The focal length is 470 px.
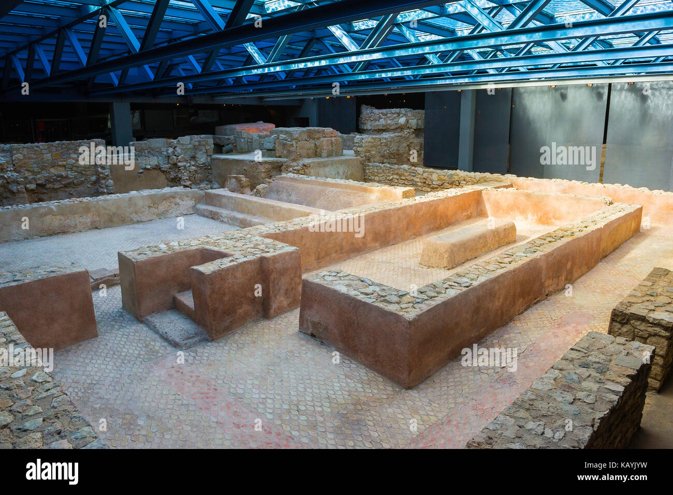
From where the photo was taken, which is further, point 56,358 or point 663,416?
point 56,358

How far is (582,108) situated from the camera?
521 inches

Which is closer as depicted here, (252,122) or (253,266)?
(253,266)

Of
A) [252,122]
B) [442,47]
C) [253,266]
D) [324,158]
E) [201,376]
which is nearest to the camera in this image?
[201,376]

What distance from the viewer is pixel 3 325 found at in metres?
4.07

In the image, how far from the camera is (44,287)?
5.35 meters

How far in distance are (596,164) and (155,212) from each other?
1213 cm

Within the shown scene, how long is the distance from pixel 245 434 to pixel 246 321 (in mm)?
2225

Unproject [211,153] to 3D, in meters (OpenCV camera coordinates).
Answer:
(-4.47, -3.36, 16.78)

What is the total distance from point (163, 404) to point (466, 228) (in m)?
6.26

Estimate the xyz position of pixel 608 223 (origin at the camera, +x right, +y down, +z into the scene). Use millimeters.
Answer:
(4522, -405, 7785)

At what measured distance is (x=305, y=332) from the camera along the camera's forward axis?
5.71 meters

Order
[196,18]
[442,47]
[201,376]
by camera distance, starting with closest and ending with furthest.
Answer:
[201,376], [442,47], [196,18]

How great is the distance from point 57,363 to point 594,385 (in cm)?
525

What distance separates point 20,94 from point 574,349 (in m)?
18.6

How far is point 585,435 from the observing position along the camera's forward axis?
2762 mm

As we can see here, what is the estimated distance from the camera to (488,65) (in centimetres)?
885

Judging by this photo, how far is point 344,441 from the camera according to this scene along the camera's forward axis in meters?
3.90

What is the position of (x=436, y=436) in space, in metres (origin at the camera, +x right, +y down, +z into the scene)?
(0.77, 1.46, 3.62)

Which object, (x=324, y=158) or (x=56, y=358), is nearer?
(x=56, y=358)

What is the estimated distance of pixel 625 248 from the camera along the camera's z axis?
823 centimetres

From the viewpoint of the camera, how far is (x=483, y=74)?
11.1 metres

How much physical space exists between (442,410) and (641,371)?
1631mm
